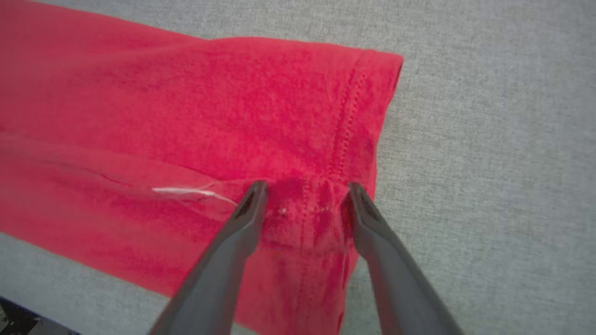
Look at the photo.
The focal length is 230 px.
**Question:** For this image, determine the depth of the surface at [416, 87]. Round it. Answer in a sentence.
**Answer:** The surface at [416, 87] sits about 0.11 metres away.

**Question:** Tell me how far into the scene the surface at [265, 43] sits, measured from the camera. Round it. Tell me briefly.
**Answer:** Roughly 0.11 metres.

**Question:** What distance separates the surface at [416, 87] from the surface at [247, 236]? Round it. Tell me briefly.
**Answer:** roughly 0.11 metres

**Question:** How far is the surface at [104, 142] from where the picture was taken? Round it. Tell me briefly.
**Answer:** About 0.12 metres.

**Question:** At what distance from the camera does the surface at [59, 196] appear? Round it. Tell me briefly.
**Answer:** Maybe 0.12 metres.

